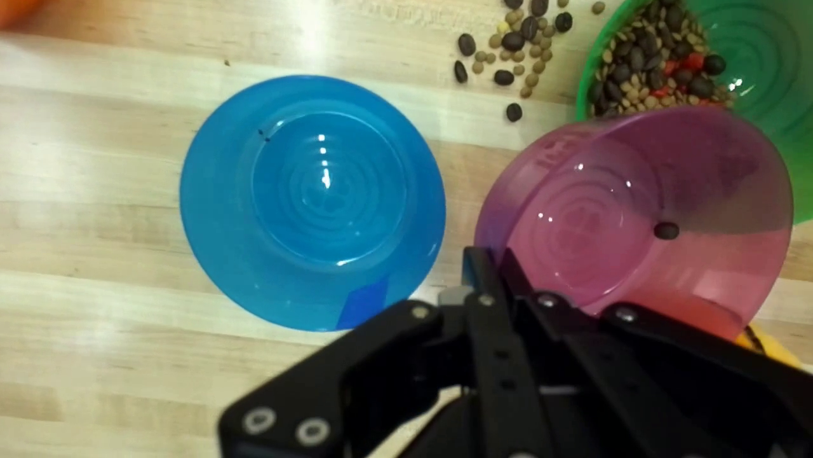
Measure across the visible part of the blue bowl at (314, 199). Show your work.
Physical size ~ 13.7 cm
Opposite edges: (200, 265), (421, 138)
Apparent size = sqrt((421 - 200)**2 + (265 - 138)**2) = 255 px
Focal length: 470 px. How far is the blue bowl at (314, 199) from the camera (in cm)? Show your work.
Depth = focal length * physical size / apparent size = 470 * 13.7 / 255 = 25.3 cm
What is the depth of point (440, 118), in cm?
24.2
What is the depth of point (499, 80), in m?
0.23
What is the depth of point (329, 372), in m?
0.10
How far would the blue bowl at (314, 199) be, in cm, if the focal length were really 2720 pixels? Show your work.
Depth = focal length * physical size / apparent size = 2720 * 13.7 / 255 = 146.1 cm
